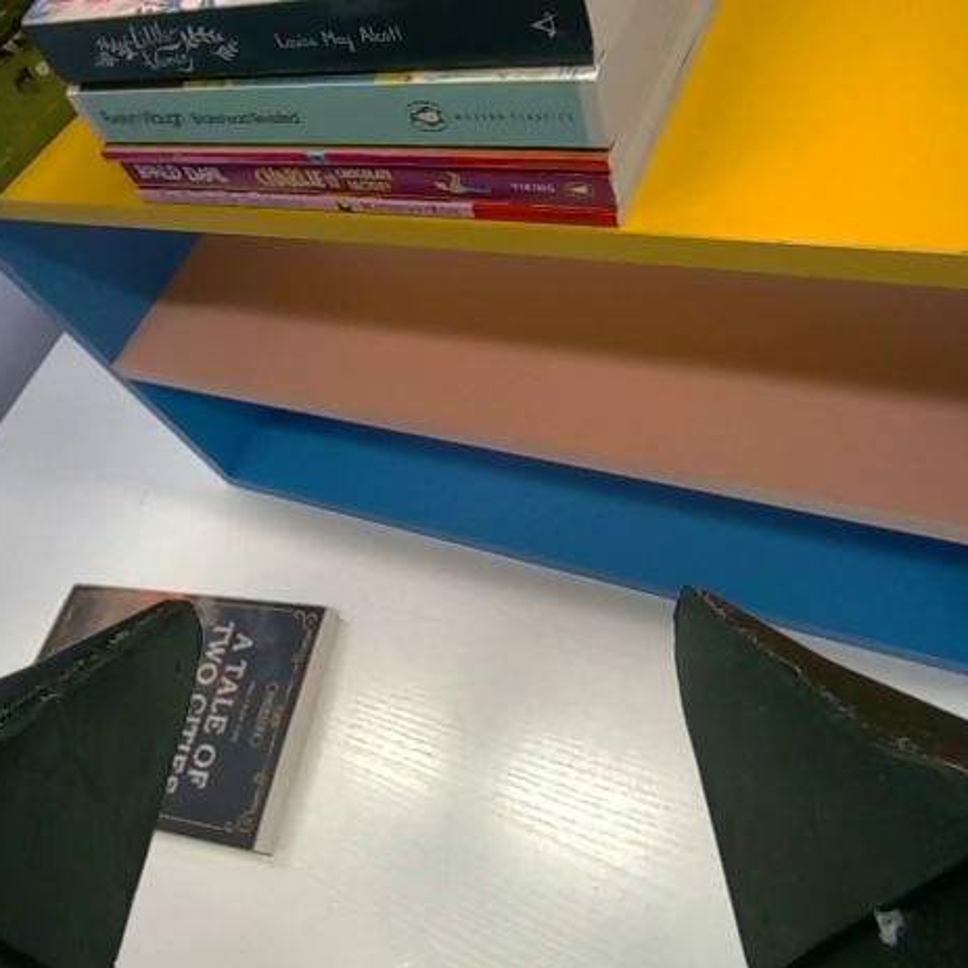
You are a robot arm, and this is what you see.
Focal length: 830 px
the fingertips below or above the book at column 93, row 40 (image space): below
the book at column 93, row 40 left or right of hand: left
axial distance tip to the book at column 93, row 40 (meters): 0.20
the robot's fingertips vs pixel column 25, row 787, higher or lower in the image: higher
